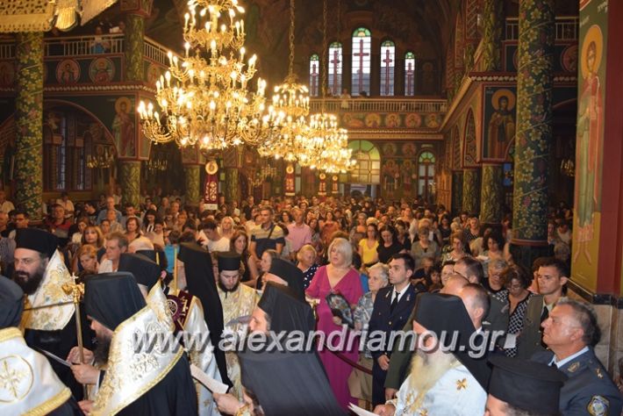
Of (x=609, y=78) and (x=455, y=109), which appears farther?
(x=455, y=109)

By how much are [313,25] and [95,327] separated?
3437 cm

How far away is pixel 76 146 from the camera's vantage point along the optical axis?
73.7 feet

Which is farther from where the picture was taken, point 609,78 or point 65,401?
point 609,78

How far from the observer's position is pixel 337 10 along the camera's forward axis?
112 ft

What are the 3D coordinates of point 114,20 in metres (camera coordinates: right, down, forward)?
(-7.51, -7.14, 21.84)

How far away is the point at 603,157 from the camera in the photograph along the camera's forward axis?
6109 mm

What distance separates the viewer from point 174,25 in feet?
74.2

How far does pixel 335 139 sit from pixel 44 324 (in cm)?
1504

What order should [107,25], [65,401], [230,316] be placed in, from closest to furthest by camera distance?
[65,401] → [230,316] → [107,25]

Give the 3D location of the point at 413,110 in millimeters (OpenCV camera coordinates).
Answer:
(5608, -5368, 31438)

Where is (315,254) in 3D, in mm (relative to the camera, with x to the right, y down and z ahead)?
(53, 627, 7648)

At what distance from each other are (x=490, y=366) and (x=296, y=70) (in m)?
33.1

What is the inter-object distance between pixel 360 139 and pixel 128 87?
1808cm

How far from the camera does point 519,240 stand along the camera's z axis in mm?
10102

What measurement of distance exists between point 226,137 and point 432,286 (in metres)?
4.12

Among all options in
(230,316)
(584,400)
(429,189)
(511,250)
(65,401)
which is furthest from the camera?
(429,189)

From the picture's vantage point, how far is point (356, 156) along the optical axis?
35312 millimetres

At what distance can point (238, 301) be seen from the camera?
17.4 ft

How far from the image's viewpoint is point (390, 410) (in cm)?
393

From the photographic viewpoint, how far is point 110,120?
16.5m

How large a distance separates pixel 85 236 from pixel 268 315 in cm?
580

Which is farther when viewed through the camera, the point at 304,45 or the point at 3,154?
the point at 304,45
